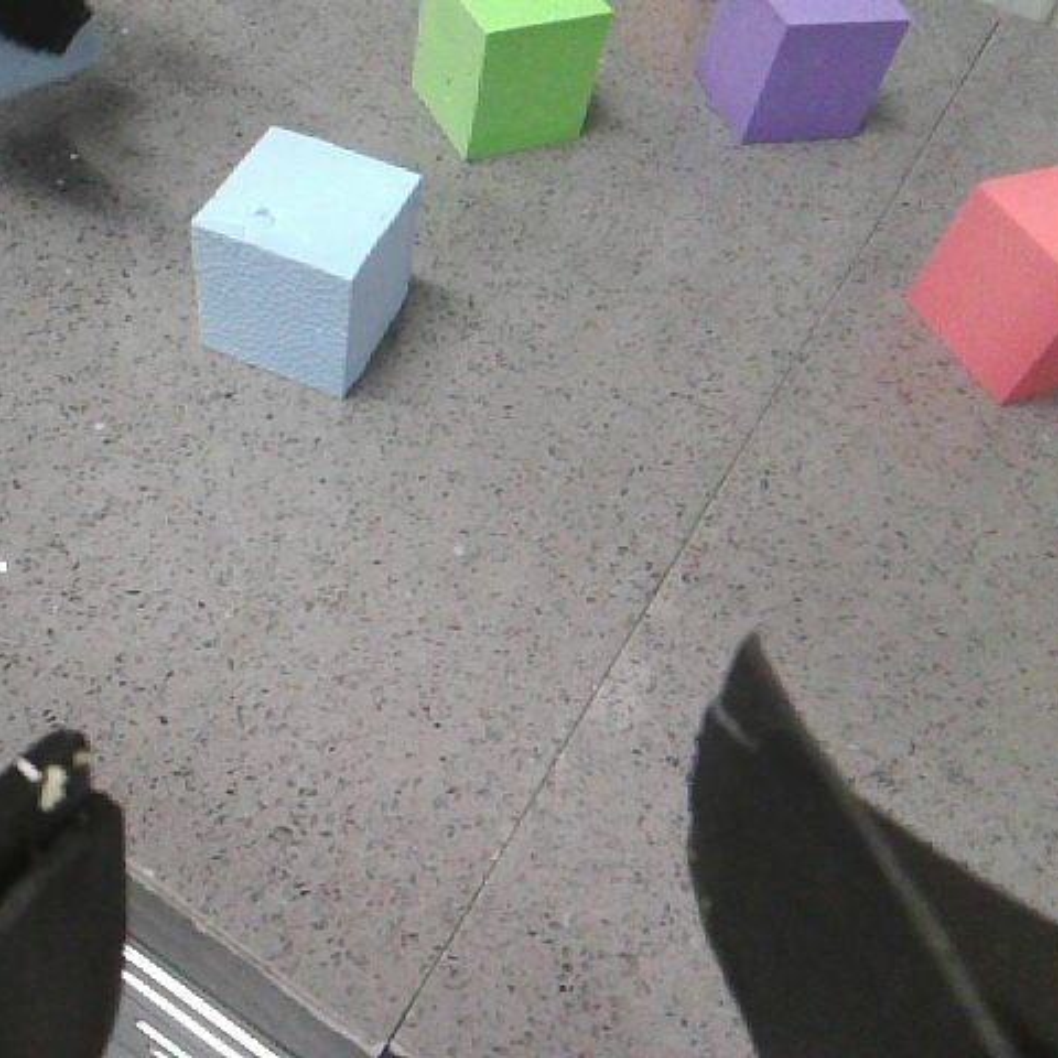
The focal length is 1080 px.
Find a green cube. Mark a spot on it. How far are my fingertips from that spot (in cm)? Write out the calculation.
Where the fingertips would meet: at (404, 801), depth: about 11.7 cm
Green cube: at (503, 67), depth: about 45.6 cm
Ahead = object depth - fingertip depth = 45.6 - 11.7 = 33.9 cm
Right of the fingertips: about 5.0 cm
Down from the fingertips: about -21.4 cm
Total distance = sqrt(ahead^2 + right^2 + down^2) = sqrt(33.9^2 + 5.0^2 + (-21.4)^2) = 40.4 cm
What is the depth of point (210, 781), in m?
0.312
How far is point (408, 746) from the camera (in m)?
0.323
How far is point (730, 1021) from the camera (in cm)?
28.6
